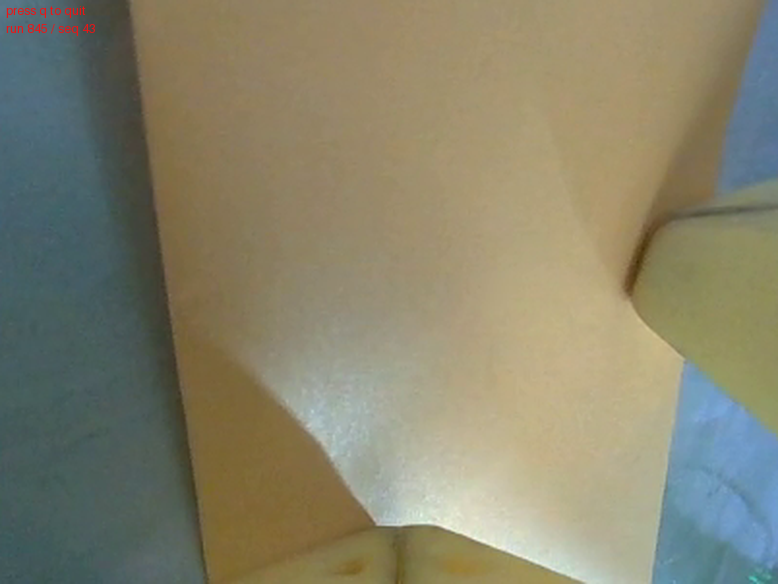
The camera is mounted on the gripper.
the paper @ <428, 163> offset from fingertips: right 0.3 centimeters, up 4.6 centimeters and forward 0.2 centimeters
